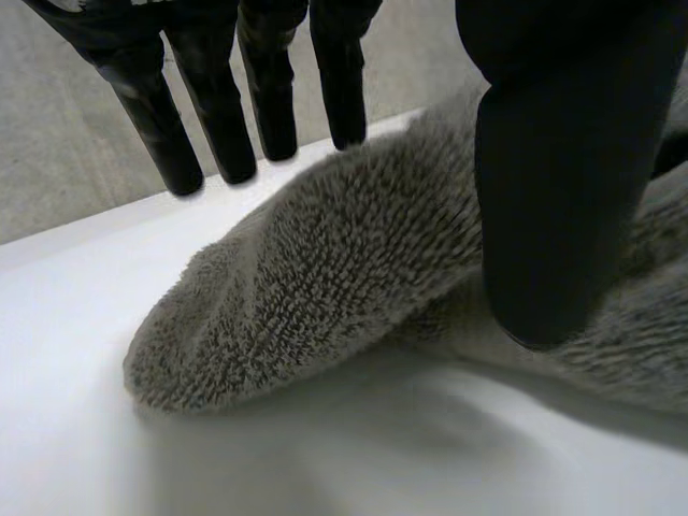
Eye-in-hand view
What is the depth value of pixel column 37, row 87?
approximately 19.6 inches
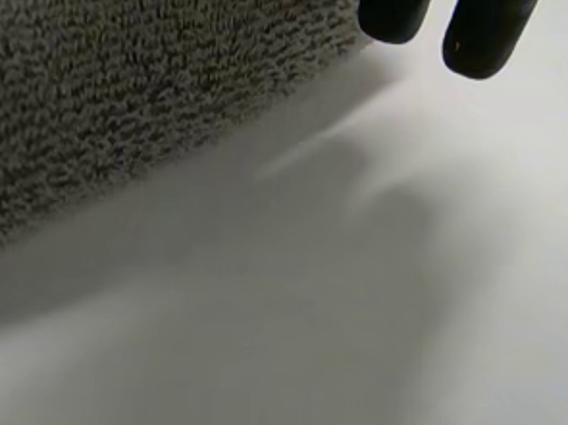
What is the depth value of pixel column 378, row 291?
approximately 10.5 inches
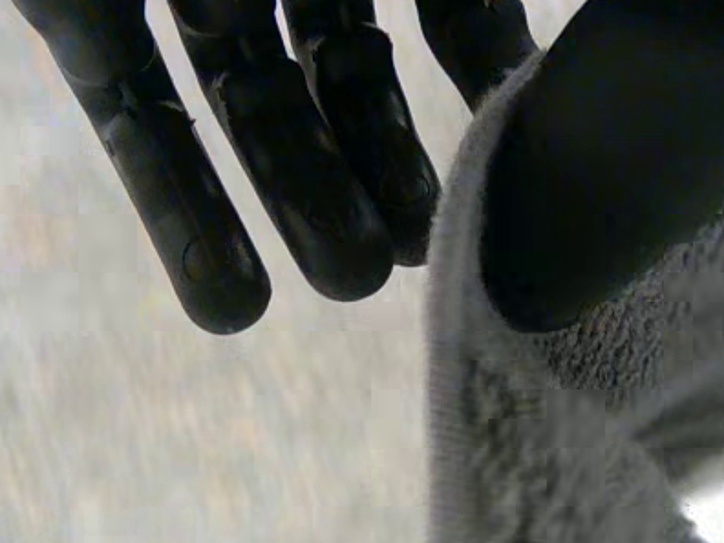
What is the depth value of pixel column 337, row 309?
approximately 25.1 inches
